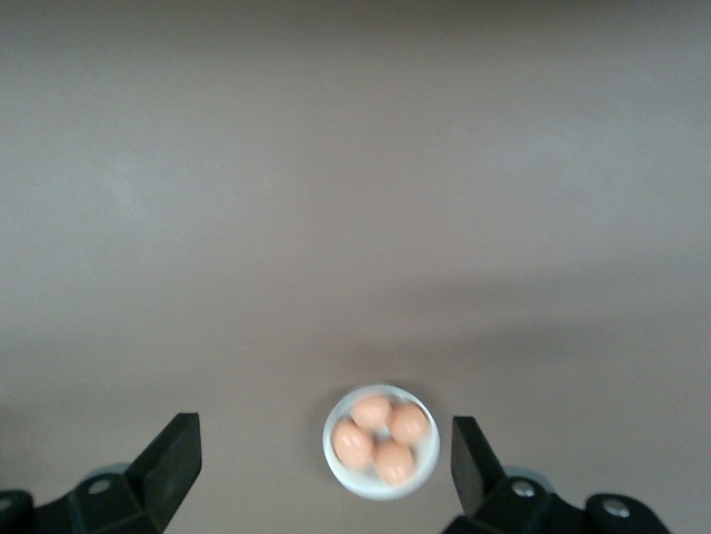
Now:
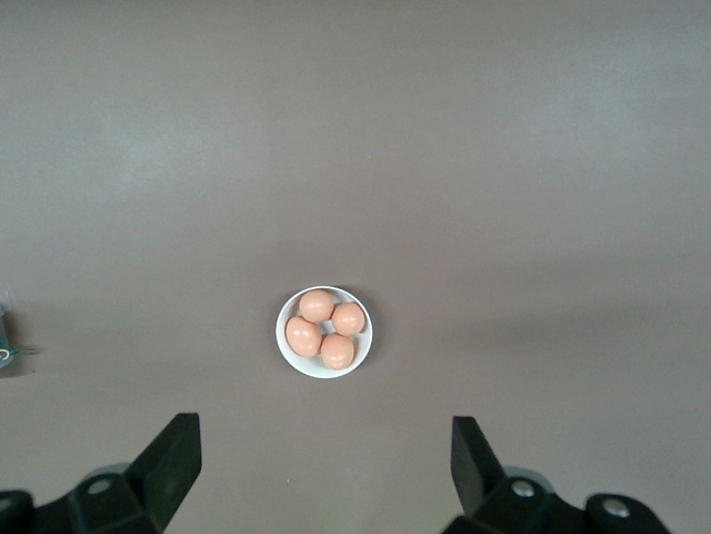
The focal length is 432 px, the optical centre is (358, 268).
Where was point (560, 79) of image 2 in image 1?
[632, 157]
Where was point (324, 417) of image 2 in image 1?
out of view
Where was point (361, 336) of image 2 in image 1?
[423, 444]
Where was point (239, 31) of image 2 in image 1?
[286, 95]
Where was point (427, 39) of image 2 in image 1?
[494, 112]
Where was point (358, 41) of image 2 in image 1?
[420, 111]
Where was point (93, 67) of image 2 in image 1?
[110, 130]
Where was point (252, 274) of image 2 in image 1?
[290, 370]
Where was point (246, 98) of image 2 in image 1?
[291, 169]
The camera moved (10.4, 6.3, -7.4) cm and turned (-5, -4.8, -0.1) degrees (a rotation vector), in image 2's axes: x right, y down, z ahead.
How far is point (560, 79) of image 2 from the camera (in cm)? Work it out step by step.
Match in image 1: (632, 157)
Lens distortion: small
Corrected for the turn = (632, 157) rotated by (5, 4.8, 0.1) degrees = (695, 108)
Shift in x = 695 - 560 = 135 px
Pixels from centre = 695 - 358 = 337 px
Depth = (focal length * move right - pixels from centre * move ahead) / shift = (432 * 10.4 - 337 * (-7.4)) / 135 = (4492.8 - (-2493.8)) / 135 = 6986.6 / 135 = 51.8 cm
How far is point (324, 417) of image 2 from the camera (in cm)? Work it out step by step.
Match in image 1: out of view, so can't triangulate
Depth by eye: about 60.4 cm
